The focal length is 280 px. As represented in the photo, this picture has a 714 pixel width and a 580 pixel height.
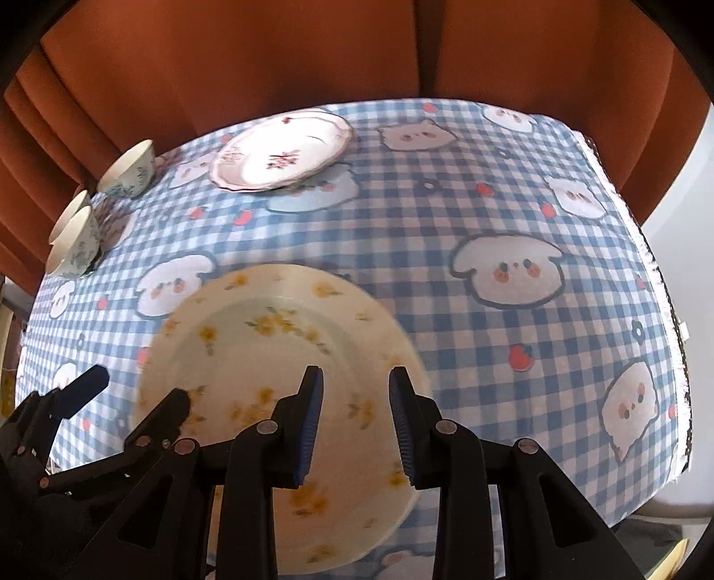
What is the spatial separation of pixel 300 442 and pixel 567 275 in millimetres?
265

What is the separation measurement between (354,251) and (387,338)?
0.342 feet

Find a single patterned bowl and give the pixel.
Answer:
(130, 172)

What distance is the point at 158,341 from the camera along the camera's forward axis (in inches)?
6.63

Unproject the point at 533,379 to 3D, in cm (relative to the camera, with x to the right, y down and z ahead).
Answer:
(13.6, 5.6, 17.3)

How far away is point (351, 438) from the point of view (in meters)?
0.148

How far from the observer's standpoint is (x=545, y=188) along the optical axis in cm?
25.6

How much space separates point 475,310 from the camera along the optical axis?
0.202 metres

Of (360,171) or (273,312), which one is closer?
(273,312)

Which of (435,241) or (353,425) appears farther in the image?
(435,241)

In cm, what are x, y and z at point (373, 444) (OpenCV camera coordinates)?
(1.0, 7.6, 13.7)

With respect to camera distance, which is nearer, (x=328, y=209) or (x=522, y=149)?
(x=328, y=209)

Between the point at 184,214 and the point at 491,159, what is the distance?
1.313 feet

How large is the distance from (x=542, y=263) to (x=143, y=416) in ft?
1.176

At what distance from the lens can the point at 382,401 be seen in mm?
143

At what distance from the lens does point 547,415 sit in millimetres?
159

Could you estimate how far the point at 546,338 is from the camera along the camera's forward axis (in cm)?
18.4

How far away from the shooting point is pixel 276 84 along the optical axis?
1.048 ft
